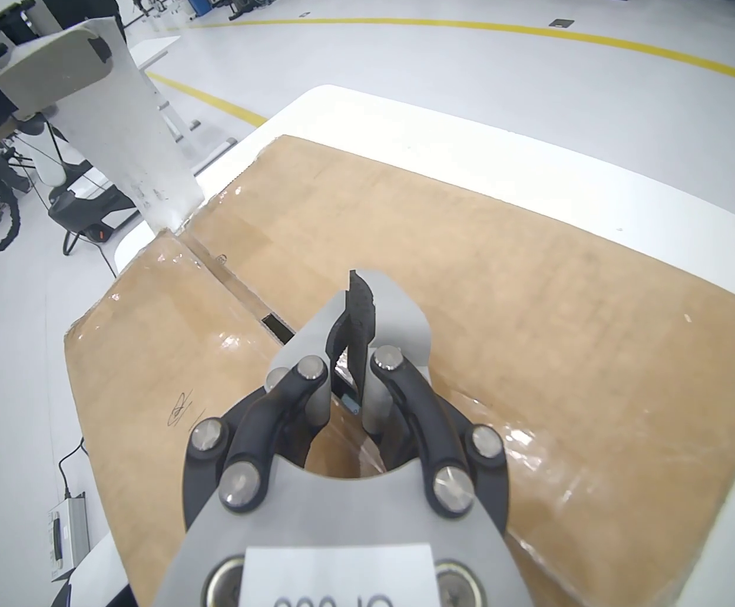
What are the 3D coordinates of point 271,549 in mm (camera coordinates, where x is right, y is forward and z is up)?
(-17, 48, -43)

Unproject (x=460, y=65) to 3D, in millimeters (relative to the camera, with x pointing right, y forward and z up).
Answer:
(558, 1595, 1424)

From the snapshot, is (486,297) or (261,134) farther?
(261,134)

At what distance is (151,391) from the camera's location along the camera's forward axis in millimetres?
142

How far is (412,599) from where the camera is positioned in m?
0.043

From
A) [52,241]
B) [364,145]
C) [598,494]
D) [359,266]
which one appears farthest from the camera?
[52,241]

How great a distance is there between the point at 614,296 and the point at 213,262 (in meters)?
0.206

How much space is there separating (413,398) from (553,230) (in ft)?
0.337

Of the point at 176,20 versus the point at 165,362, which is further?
the point at 176,20

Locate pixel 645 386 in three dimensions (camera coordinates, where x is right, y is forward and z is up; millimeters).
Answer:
(89, 88, -27)

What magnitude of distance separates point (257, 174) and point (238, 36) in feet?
14.746

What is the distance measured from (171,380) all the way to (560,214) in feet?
1.254

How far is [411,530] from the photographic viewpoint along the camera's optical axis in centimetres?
5.3

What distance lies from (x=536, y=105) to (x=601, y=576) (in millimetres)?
1757

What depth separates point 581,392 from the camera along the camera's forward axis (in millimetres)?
92

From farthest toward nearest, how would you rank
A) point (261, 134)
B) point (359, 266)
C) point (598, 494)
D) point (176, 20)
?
point (176, 20)
point (261, 134)
point (359, 266)
point (598, 494)

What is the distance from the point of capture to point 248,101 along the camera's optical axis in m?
2.091

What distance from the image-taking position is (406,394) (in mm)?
77

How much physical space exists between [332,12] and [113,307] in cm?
386.5

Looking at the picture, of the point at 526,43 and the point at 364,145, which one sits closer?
the point at 364,145

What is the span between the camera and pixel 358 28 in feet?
7.353

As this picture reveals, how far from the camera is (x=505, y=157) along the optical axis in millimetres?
365

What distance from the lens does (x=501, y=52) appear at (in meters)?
1.554
